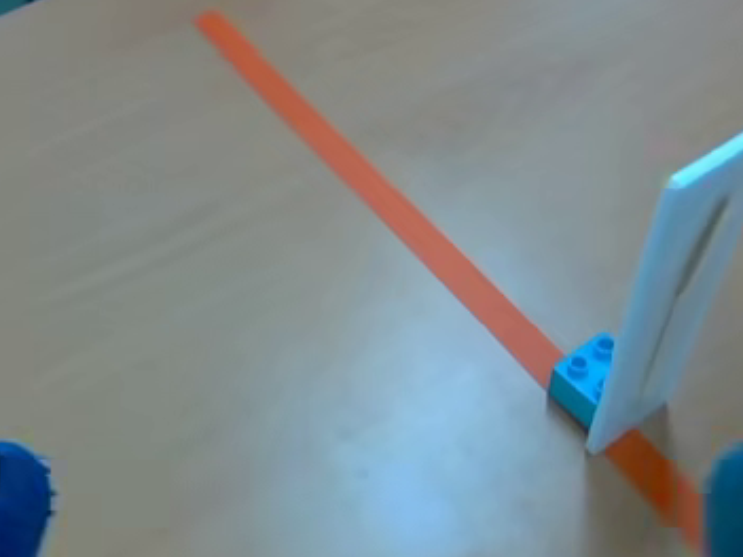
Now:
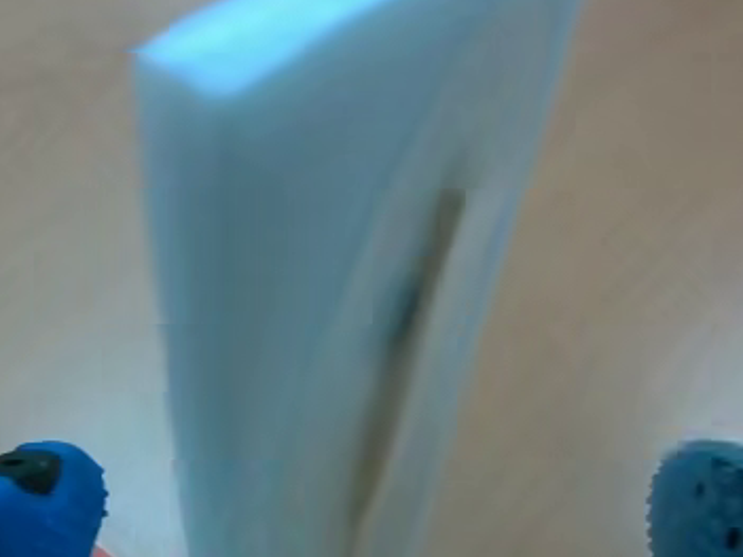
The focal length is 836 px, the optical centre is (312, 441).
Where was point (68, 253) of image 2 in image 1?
[537, 191]
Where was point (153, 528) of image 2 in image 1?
[567, 329]
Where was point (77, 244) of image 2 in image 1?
[542, 187]
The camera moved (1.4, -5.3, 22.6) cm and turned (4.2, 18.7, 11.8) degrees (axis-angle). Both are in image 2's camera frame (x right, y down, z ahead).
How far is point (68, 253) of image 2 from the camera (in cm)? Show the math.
Match in image 1: (537, 191)
Lens distortion: small
Without the rotation = (537, 191) rotated by (-4.2, -18.7, -11.8) degrees = (212, 250)
Parallax in x = 212 − 68 = 144 px
Pixels from centre = 212 − 312 = -100 px
Depth = (focal length × move right − pixels from centre × move ahead) / parallax = (836 × 1.4 − (-100) × 22.6) / 144 = (1170.4 − (-2260)) / 144 = 3430.4 / 144 = 23.8 cm
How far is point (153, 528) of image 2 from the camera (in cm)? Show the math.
Match in image 1: (567, 329)
Lens distortion: small
Without the rotation = (567, 329) rotated by (-4.2, -18.7, -11.8) degrees = (267, 374)
Parallax in y = 374 − 528 = -154 px
Pixels from centre = 374 − 441 = -67 px
Depth = (focal length × move down − pixels from centre × move ahead) / parallax = (836 × (-5.3) − (-67) × 22.6) / (-154) = (-4430.8 − (-1514.2)) / (-154) = -2916.6 / (-154) = 18.9 cm
